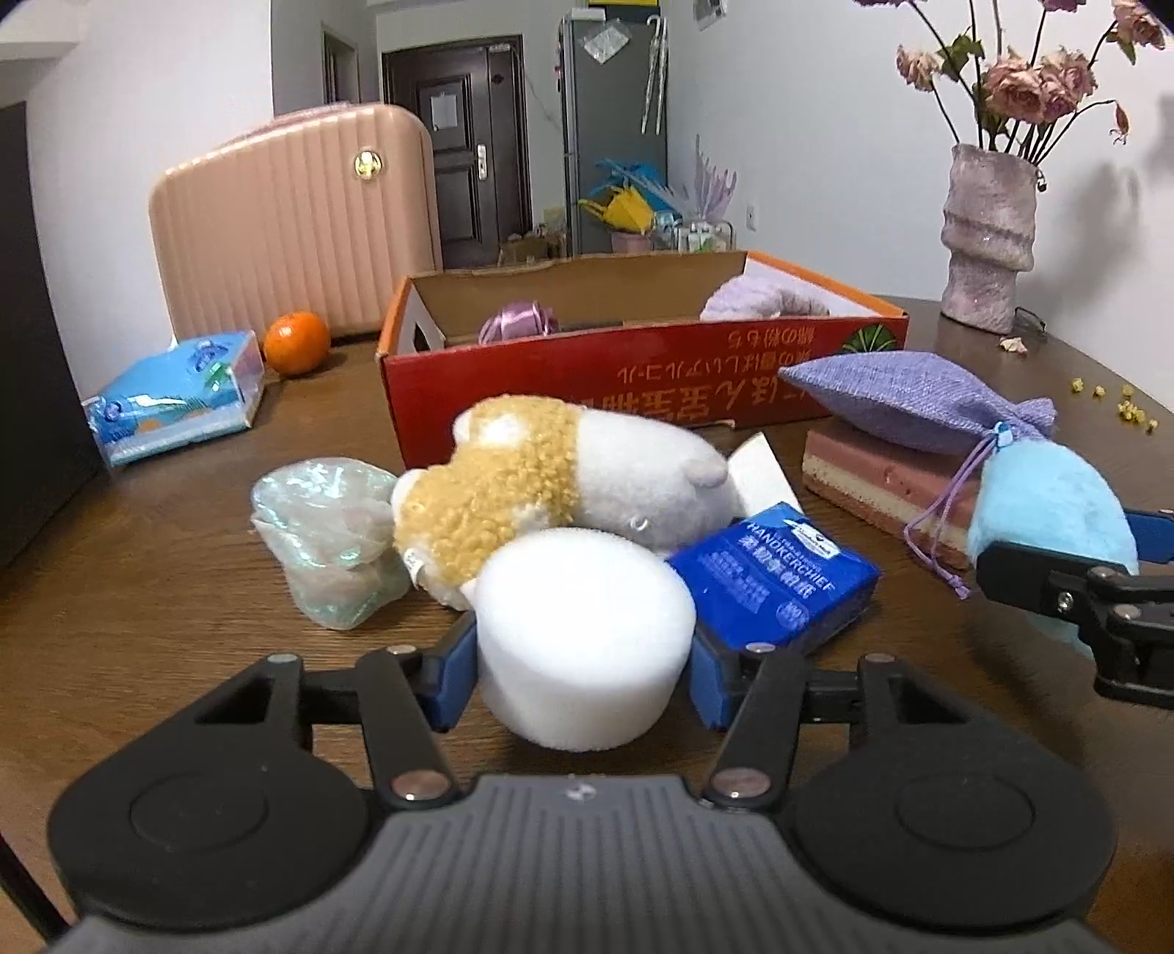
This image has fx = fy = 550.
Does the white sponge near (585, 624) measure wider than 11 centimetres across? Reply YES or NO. NO
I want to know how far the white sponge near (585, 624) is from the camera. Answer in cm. About 12.1 centimetres
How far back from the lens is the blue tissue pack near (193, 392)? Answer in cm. About 32.0 centimetres
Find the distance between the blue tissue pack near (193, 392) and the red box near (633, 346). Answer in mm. About 312 millimetres
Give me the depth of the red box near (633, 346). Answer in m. About 0.270 metres
